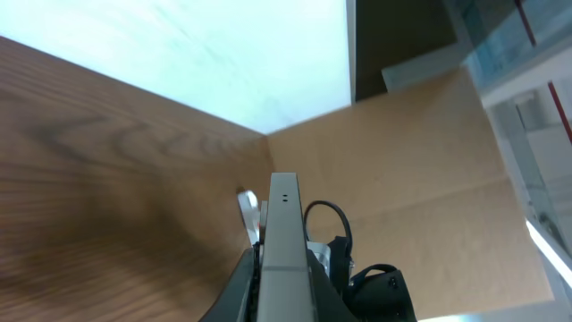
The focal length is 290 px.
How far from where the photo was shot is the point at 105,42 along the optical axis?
0.35 metres

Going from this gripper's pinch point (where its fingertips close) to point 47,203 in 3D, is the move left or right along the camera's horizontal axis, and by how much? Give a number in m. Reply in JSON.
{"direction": "left", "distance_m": 0.238}

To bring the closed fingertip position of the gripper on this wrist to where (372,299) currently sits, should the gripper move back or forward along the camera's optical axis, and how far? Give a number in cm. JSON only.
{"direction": "forward", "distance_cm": 19.3}

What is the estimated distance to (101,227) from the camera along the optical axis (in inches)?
13.17

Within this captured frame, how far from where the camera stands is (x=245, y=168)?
0.85 m

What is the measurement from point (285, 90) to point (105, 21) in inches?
16.90

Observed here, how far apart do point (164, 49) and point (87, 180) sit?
19.6 cm

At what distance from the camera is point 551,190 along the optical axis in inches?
115.34

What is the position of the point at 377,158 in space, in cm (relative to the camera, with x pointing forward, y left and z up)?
(107.1, -32.9, 1.1)

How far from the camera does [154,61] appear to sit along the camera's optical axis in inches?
16.33

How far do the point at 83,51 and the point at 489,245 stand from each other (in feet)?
3.92

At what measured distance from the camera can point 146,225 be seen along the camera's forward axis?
0.40 meters

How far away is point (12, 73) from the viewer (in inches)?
11.39

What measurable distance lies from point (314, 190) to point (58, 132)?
894mm

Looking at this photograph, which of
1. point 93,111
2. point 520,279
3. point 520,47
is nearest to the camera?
point 93,111

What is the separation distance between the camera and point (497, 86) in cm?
211.6

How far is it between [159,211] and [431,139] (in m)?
0.93

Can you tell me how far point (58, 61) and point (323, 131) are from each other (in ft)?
2.89

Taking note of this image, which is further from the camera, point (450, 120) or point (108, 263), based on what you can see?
point (450, 120)

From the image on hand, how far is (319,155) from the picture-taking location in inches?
44.31

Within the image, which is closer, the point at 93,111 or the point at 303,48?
the point at 93,111

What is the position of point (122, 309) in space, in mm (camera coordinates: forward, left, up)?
(328, 189, -168)

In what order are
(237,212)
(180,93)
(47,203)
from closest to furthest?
(47,203) → (180,93) → (237,212)

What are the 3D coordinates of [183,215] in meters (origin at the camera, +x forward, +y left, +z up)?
(0.494, 0.178, -0.091)

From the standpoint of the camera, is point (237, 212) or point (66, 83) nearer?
point (66, 83)

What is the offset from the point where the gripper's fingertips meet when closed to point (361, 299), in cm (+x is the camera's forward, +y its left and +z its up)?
(19.6, -7.5, -10.5)

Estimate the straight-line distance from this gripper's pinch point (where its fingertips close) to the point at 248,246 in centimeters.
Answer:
64.5
